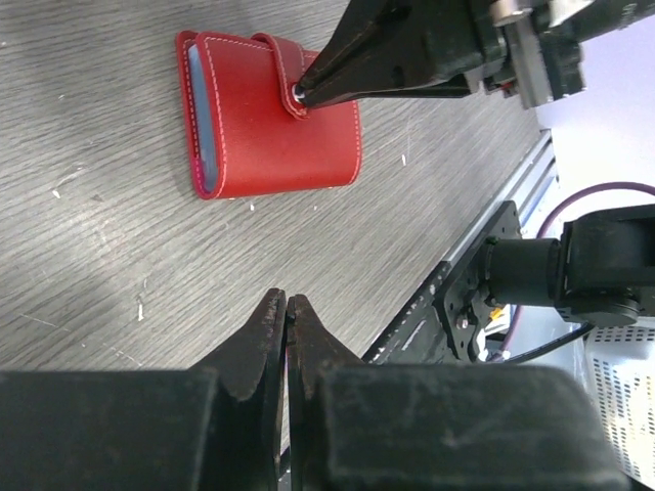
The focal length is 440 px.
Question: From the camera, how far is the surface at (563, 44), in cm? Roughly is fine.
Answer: 12 cm

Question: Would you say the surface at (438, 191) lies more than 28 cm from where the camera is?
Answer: yes

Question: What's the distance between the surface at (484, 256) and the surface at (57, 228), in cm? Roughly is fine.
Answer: 37 cm

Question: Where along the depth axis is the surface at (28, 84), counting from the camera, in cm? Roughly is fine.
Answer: 15 cm

